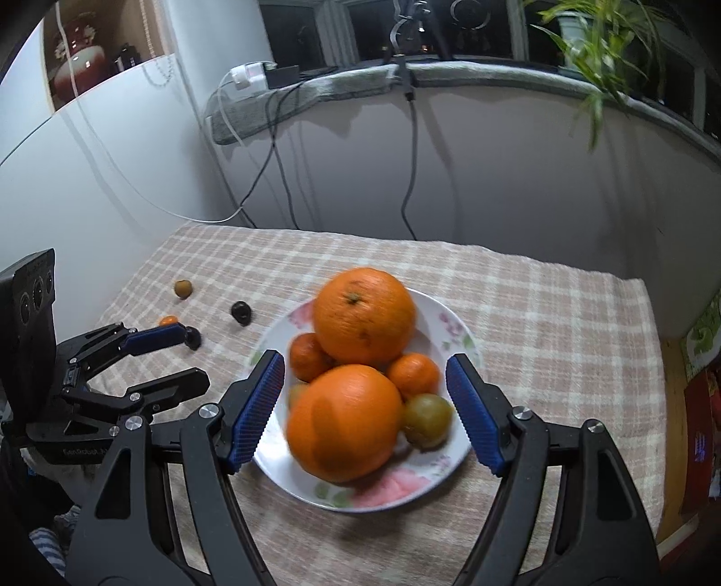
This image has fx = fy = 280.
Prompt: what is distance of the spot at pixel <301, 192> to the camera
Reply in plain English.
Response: The distance from the camera to the spot at pixel <301, 192> is 21.1 inches.

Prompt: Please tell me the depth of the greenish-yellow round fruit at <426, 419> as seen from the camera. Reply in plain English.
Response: By my estimate, the greenish-yellow round fruit at <426, 419> is 5.5 inches from the camera.

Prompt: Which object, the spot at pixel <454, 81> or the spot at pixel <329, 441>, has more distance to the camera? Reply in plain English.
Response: Between the spot at pixel <454, 81> and the spot at pixel <329, 441>, the greater distance from the camera belongs to the spot at pixel <454, 81>.

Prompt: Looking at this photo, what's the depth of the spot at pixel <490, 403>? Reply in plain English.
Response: The spot at pixel <490, 403> appears at a camera distance of 3.1 inches.

